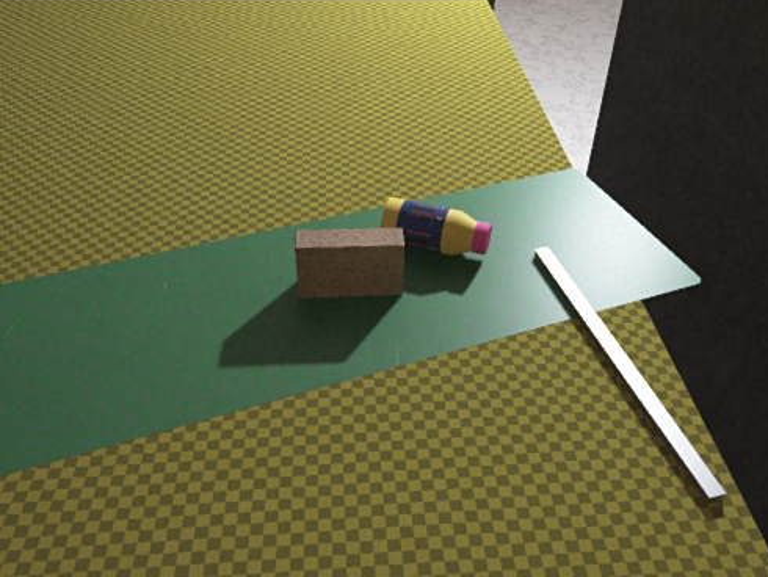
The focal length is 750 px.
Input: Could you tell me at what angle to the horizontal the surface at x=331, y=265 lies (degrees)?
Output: 90
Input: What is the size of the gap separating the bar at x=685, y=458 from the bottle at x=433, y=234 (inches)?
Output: 2
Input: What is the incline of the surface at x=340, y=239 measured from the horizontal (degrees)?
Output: 1
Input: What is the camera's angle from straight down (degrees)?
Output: 50
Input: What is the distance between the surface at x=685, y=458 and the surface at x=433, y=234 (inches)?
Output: 12
